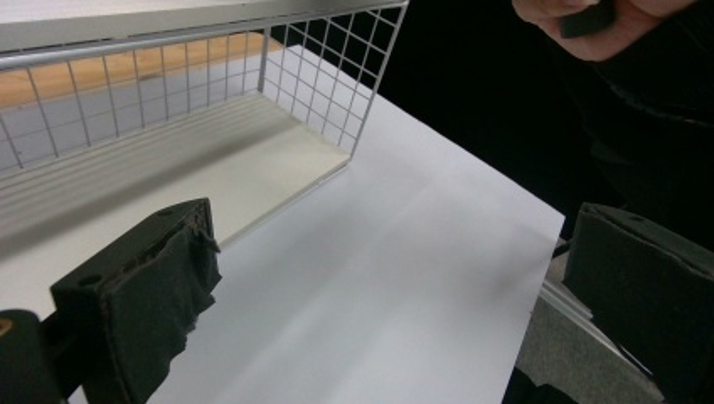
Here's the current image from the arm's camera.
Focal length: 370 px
<question>For my depth test, please say which of the point at (430, 386) and the point at (593, 216) is the farther object.</question>
<answer>the point at (430, 386)</answer>
<question>Say the depth of the point at (482, 285).</question>
<answer>36.9 centimeters</answer>
<question>When you look at this picture and think about how far things are from the camera, which would you say is nearer, the point at (342, 379) or the point at (352, 123)?</question>
<answer>the point at (342, 379)</answer>
<question>how far between the point at (430, 386) and the point at (482, 285)</question>
<answer>12.7 centimeters</answer>
<question>depth from camera for the point at (283, 78)</question>
<answer>52.1 centimeters</answer>
<question>I want to know how far the point at (352, 123) is from the point at (14, 179).</question>
<answer>35.2 centimeters</answer>
<question>what is distance between the point at (342, 379) and the point at (593, 216)</question>
<answer>23.1 centimeters</answer>
